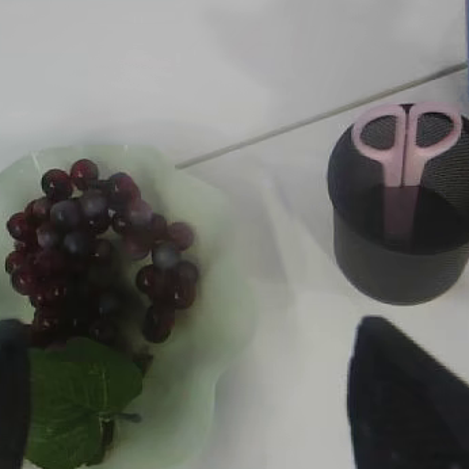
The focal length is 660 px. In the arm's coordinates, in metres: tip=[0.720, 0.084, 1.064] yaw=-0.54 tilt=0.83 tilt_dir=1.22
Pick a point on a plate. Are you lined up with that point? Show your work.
Plate: at (210, 332)
Going straight down, the gripper lands at: (288, 463)
Offset right in the image ≈ -0.039 m
Offset up in the image ≈ 0.071 m
Image right, in the arm's axes = (cos(yaw), sin(yaw)) = (cos(-0.54), sin(-0.54)) = (0.858, -0.514)
Image up, in the arm's axes = (-sin(yaw), cos(yaw)) = (0.514, 0.858)
Move = offset right * image right + offset up * image up = -0.039 * (0.858, -0.514) + 0.071 * (0.514, 0.858) = (0.003, 0.081) m
New position = tip + move = (0.720, 0.084) + (0.003, 0.081) = (0.723, 0.165) m
Distance to move = sqrt(0.003^2 + 0.081^2) = 0.081 m
Lined up (within 0.02 m)? 0.081 >= 0.02, so no
